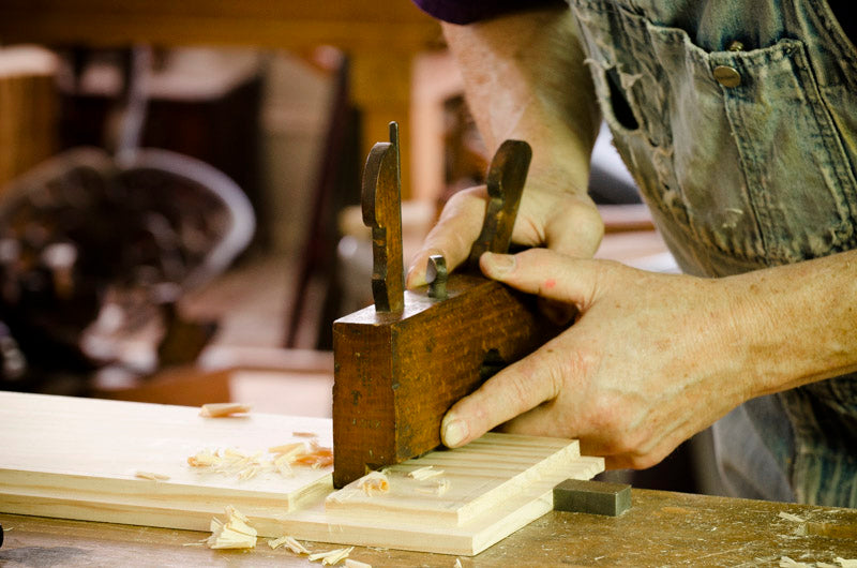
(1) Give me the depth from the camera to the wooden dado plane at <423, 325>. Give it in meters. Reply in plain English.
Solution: It's about 0.822 m away.
